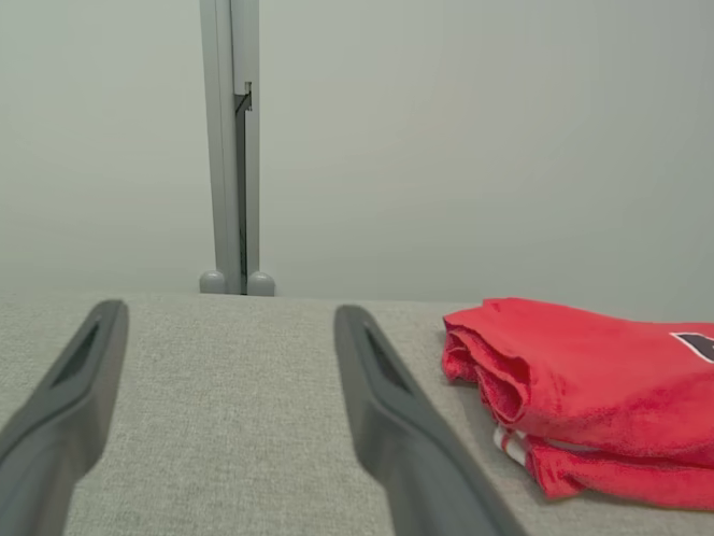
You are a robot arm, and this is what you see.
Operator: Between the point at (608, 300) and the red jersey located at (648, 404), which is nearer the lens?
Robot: the red jersey located at (648, 404)
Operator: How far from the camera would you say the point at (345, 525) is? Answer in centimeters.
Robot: roughly 24.2cm
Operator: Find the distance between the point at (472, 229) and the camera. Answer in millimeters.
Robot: roughly 725mm
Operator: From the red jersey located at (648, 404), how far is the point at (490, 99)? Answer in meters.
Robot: roughly 0.444m
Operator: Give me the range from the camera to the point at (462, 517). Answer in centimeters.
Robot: roughly 6.8cm
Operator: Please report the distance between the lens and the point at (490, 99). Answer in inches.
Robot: roughly 25.7in
